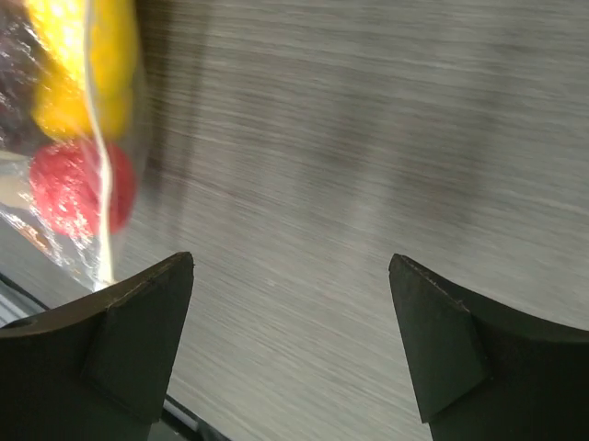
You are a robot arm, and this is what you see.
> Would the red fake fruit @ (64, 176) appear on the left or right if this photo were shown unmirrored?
Left.
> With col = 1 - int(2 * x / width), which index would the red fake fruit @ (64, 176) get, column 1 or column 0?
Column 1.
